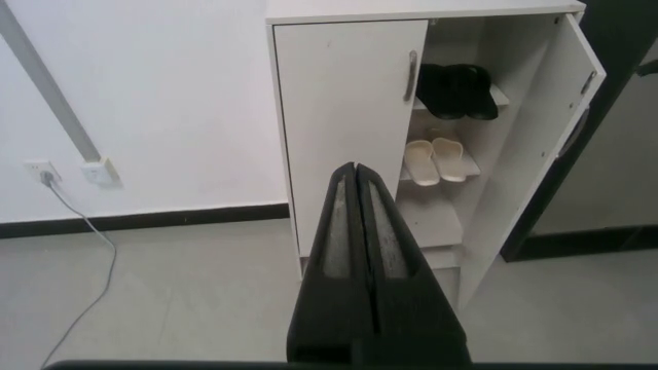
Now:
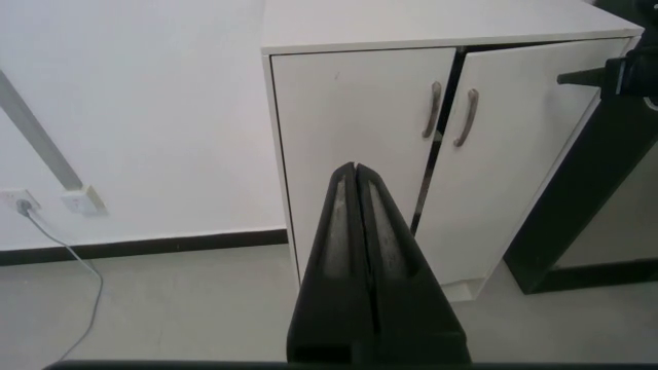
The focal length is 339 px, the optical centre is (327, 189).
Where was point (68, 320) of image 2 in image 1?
[87, 283]
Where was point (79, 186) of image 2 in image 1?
[97, 158]
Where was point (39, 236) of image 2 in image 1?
[60, 208]
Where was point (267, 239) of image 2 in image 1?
[270, 214]
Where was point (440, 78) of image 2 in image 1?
[416, 47]
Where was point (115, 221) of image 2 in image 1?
[129, 194]
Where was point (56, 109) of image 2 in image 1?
[81, 85]
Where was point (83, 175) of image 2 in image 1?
[101, 146]
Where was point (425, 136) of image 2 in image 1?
[405, 99]
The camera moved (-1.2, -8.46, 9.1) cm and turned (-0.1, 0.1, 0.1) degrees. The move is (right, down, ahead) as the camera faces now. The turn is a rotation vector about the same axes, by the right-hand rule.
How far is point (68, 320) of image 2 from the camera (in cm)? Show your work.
Same point in image 1: (87, 283)
Lens distortion: small
With the camera's turn undone = (87, 283) rotated by (0.1, -0.1, -0.1) degrees = (86, 283)
Parallax in y = 283 − 320 = -37 px
Pixels from centre = 283 − 189 = 94 px
Depth = (focal length × move down − pixels from centre × move ahead) ÷ parallax = (339 × (-8.46) − 94 × 9.1) ÷ (-37) = (-2867.94 − 855.4) ÷ (-37) = -3723.34 ÷ (-37) = 100.6 cm
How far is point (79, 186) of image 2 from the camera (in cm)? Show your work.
Same point in image 1: (97, 158)
Lens distortion: small
With the camera's turn undone = (97, 158) rotated by (0.1, -0.1, -0.1) degrees = (96, 158)
Parallax in y = 158 − 186 = -28 px
Pixels from centre = 158 − 189 = -31 px
Depth = (focal length × move down − pixels from centre × move ahead) ÷ parallax = (339 × (-8.46) − (-31) × 9.1) ÷ (-28) = (-2867.94 − (-282.1)) ÷ (-28) = -2585.84 ÷ (-28) = 92.4 cm
